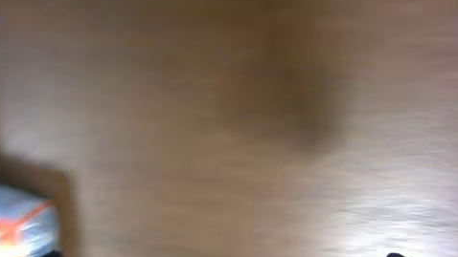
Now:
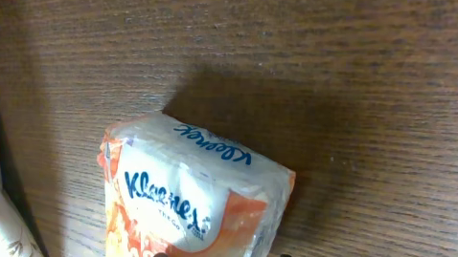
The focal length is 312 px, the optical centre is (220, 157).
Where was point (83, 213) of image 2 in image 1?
hidden
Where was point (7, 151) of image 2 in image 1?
out of view
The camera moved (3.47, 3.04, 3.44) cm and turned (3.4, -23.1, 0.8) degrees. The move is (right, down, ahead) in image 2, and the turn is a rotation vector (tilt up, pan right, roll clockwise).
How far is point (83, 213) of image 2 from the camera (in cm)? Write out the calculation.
Match in image 1: hidden, so can't triangulate
Depth by eye ≈ 15.8 cm
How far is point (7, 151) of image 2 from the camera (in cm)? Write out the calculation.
Match in image 1: out of view, so can't triangulate
Depth by eye ≈ 17.2 cm
